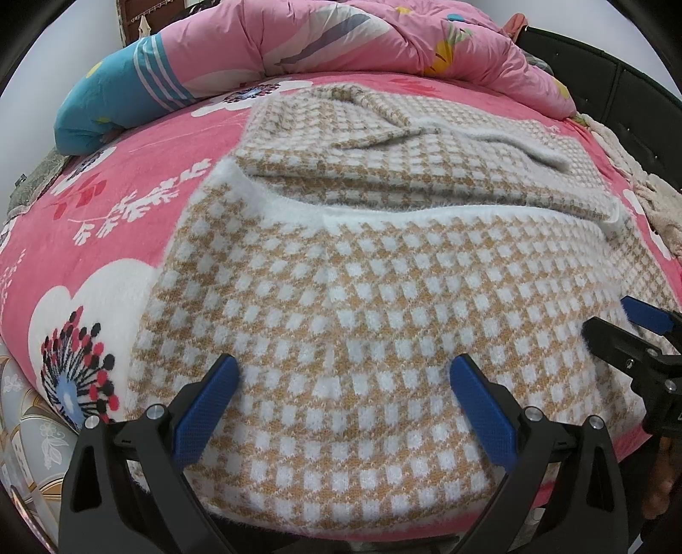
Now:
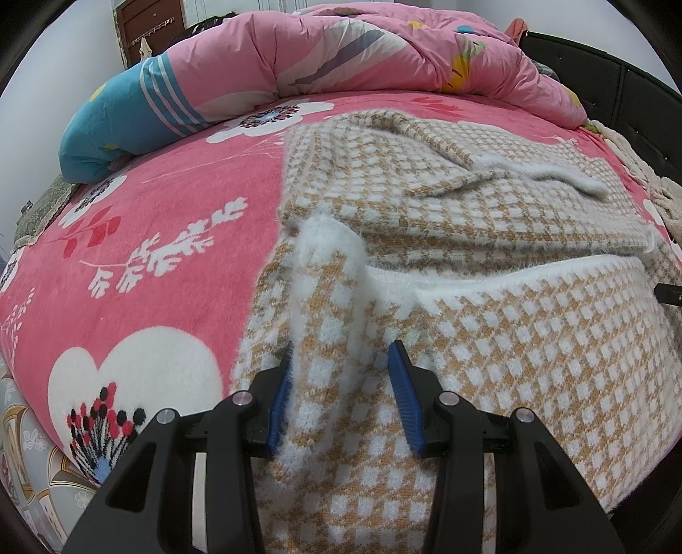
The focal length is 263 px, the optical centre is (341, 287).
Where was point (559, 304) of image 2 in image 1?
[470, 241]
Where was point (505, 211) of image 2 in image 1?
[425, 158]
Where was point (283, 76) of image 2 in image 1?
[269, 55]
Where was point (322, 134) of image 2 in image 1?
[275, 102]
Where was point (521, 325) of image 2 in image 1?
[421, 252]
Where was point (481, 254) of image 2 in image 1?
[398, 196]
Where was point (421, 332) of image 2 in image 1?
[323, 249]
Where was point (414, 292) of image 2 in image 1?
[321, 217]
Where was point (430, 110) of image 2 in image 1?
[404, 89]
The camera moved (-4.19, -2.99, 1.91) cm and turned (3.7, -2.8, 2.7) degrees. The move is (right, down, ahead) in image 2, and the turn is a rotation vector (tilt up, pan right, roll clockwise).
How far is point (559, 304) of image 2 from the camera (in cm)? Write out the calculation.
Match in image 1: (470, 241)
Lens distortion: too large to triangulate
Depth by eye ≈ 10.4 cm
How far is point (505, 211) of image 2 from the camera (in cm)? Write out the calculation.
Match in image 1: (425, 158)
Lens distortion: too large to triangulate
Depth by eye ≈ 13.4 cm
